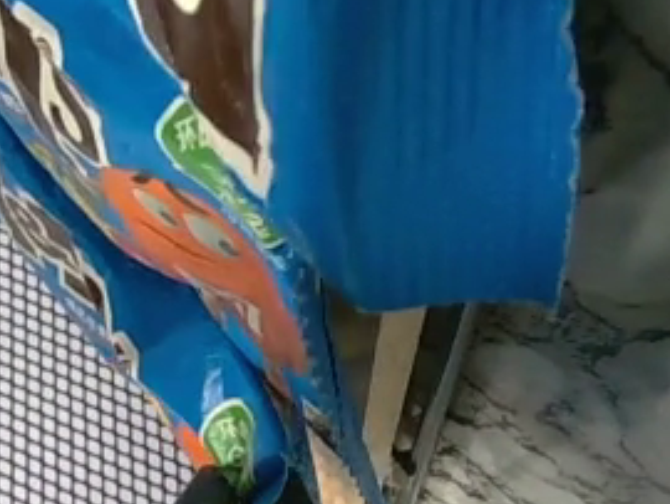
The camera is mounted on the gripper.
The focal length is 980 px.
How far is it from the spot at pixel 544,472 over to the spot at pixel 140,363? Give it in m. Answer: 0.061 metres
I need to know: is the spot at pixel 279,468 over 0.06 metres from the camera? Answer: yes
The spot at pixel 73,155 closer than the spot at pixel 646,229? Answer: no
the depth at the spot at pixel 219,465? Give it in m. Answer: 0.134 metres
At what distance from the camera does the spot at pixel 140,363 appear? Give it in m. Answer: 0.145 metres
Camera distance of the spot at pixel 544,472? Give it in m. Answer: 0.135 metres
